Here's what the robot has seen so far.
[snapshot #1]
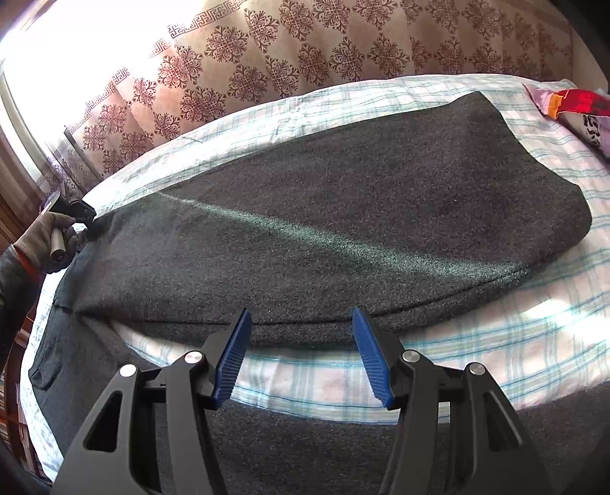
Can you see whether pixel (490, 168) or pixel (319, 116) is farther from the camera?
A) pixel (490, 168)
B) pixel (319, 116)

B) pixel (319, 116)

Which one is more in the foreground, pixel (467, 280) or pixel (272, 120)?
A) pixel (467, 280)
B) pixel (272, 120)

A) pixel (467, 280)

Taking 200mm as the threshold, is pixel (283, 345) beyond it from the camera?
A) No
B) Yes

A) No

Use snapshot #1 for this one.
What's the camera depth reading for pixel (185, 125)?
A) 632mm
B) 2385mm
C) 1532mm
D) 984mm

A) 632mm

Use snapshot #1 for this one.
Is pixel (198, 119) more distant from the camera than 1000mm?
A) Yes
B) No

B) No

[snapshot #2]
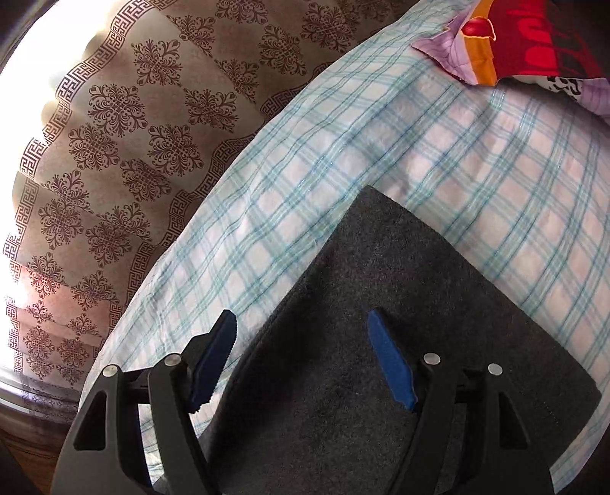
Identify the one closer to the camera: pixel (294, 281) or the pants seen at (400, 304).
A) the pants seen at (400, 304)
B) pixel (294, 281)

A) the pants seen at (400, 304)

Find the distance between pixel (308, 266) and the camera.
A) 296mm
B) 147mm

B) 147mm

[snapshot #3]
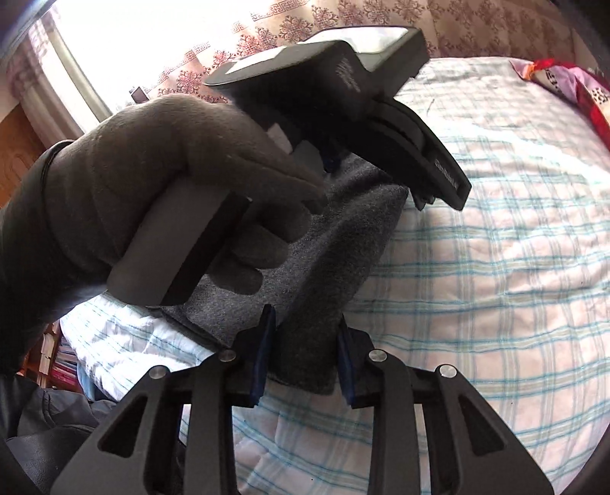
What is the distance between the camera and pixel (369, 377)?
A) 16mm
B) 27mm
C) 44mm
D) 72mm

D) 72mm

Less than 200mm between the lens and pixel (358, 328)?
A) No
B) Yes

B) Yes

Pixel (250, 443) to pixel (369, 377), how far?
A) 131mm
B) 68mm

A) 131mm

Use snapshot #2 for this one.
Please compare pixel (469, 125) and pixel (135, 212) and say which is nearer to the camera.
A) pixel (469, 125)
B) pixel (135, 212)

A) pixel (469, 125)

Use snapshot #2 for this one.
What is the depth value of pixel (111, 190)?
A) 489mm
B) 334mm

B) 334mm

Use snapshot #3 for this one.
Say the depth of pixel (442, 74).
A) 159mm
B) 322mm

B) 322mm

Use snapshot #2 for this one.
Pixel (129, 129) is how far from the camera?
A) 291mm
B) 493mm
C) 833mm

A) 291mm

